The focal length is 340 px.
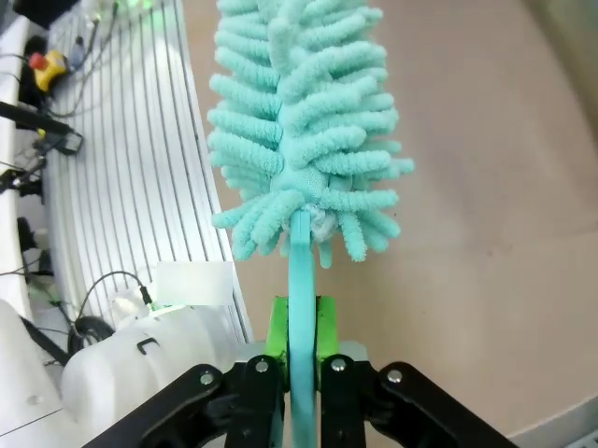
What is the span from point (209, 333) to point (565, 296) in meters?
0.471

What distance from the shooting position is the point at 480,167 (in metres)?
0.314

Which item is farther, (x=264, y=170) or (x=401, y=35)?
(x=401, y=35)

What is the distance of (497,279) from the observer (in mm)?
305

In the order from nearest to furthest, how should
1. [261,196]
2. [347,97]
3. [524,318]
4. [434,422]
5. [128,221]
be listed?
[434,422] < [347,97] < [261,196] < [524,318] < [128,221]

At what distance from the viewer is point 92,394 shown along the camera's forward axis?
0.854 ft

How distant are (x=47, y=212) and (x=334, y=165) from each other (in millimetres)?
767

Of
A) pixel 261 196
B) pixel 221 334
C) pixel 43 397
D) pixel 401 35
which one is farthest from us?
pixel 221 334

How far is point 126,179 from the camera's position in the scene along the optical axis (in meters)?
0.569

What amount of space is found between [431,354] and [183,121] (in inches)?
20.43

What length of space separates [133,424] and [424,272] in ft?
0.988

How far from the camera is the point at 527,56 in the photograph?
30.0 cm

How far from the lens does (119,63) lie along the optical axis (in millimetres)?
593

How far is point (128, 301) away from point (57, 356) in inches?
7.86

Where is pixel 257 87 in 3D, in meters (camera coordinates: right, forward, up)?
(-0.017, 0.127, 0.058)

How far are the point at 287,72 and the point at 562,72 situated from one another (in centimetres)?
38.9

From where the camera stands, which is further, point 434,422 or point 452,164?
point 452,164

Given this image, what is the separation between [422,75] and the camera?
331 millimetres

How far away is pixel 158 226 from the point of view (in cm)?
54.6

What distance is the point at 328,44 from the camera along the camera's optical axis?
0.118 m

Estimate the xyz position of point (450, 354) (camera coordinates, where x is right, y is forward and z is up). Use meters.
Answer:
(0.157, 0.313, -0.129)

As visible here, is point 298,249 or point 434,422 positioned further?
point 298,249

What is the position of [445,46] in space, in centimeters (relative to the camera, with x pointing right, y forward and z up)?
(16.7, 32.5, 21.2)
